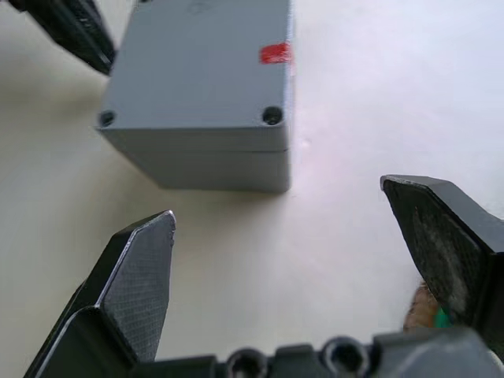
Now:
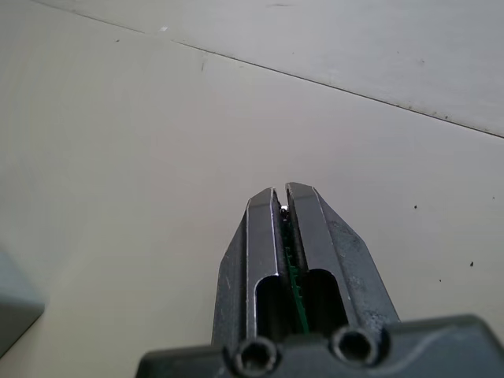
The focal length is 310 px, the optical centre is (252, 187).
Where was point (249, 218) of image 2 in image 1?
on the gripper
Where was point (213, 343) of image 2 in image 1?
on the gripper
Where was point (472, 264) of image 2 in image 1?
out of view
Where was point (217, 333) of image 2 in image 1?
on the gripper
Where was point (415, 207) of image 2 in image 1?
out of view
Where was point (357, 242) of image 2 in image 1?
on the gripper
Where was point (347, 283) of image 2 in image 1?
on the gripper
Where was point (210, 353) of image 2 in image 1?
on the gripper
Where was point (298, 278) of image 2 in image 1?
on the gripper
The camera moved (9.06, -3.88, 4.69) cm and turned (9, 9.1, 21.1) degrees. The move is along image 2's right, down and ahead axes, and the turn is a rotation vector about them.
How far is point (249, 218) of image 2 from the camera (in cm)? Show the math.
In image 1: it moves with the camera, so can't triangulate
Depth by eye ~ 7.8 cm
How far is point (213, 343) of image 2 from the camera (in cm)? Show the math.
In image 1: it moves with the camera, so can't triangulate
Depth by eye ~ 5.6 cm
